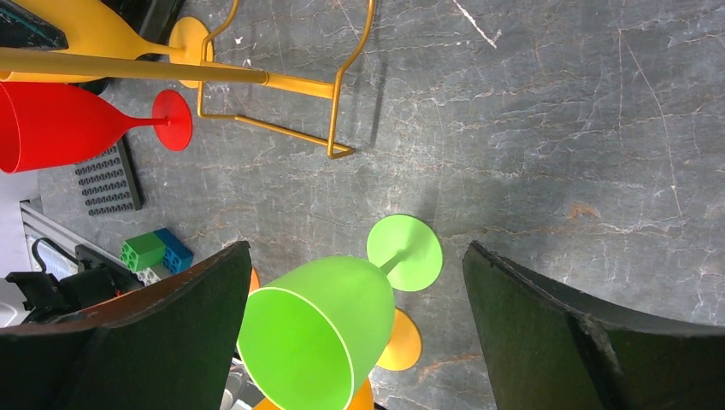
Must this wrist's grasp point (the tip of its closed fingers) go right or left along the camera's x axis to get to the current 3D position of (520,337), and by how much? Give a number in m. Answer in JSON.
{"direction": "right", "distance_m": 0.044}

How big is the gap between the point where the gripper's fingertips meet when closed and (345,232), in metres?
0.222

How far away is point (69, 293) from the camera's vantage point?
0.549 meters

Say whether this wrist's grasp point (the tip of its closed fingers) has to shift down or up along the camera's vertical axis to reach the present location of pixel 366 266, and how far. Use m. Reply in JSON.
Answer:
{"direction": "down", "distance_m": 0.023}

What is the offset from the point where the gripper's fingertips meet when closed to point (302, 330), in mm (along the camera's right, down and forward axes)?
(-39, 69, 107)

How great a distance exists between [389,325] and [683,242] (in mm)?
203

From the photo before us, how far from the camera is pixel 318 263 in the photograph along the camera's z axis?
234mm

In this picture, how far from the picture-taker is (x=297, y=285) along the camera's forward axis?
0.652 feet

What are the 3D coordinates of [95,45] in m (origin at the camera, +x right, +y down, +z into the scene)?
(-0.216, -0.131, 0.297)

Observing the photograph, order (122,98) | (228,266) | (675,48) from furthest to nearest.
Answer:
(122,98) > (675,48) > (228,266)

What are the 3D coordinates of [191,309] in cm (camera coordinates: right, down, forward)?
(-4.4, 2.7, 9.6)

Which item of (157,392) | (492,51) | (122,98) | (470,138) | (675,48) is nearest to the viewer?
(157,392)

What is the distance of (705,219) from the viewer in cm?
23.5

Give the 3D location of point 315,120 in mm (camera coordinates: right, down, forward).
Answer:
(-43, -82, 357)

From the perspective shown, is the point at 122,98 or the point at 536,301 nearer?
the point at 536,301

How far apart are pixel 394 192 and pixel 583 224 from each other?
0.493ft

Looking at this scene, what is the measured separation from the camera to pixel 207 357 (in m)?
0.106

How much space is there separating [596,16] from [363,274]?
8.80 inches

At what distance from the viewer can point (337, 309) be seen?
191 millimetres

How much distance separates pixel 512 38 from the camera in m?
0.262

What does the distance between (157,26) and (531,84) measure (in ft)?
1.287

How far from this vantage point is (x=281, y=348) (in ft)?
0.791

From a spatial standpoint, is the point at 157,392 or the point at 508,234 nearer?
the point at 157,392

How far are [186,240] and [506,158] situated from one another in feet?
1.376

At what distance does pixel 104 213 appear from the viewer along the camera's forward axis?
1.807 ft

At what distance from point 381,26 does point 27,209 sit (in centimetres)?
81.4

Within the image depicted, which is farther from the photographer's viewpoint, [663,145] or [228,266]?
[663,145]
